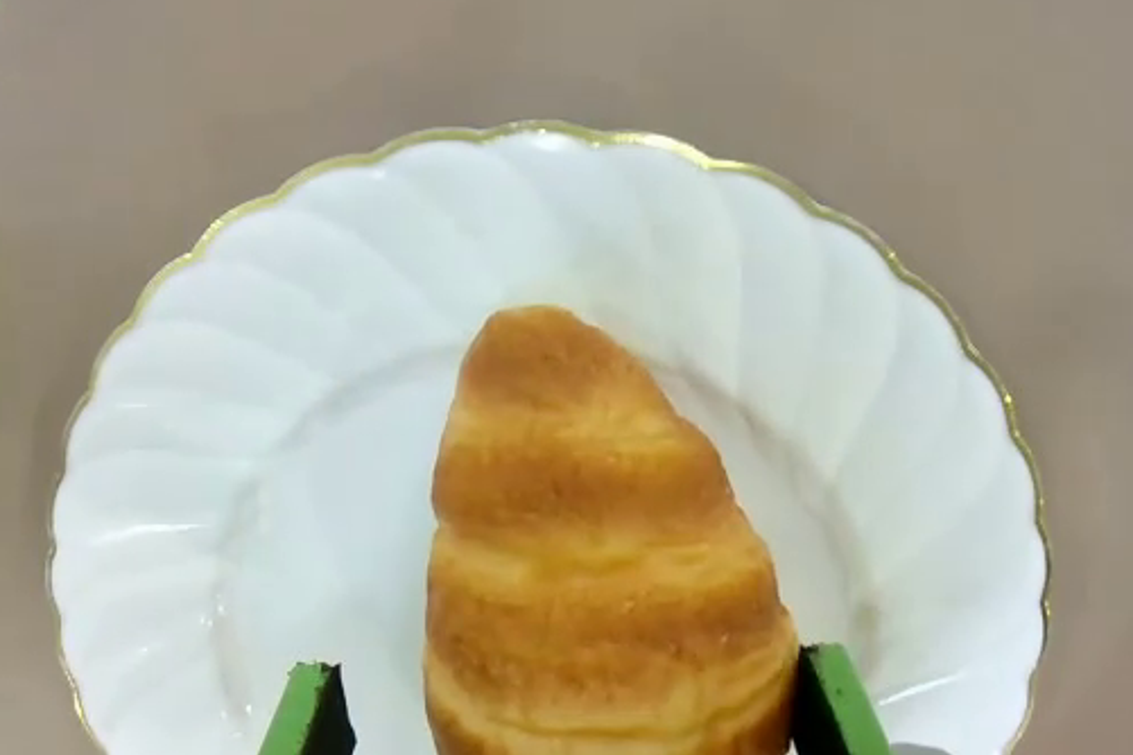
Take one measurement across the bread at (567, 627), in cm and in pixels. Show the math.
Actual size ≈ 6.4 cm
Endpoints: (428, 621), (794, 639)
Size in pixels = √((794 - 428)² + (639 - 621)²) = 366 px
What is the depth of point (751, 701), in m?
0.128
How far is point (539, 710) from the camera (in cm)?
12.4
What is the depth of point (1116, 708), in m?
0.167
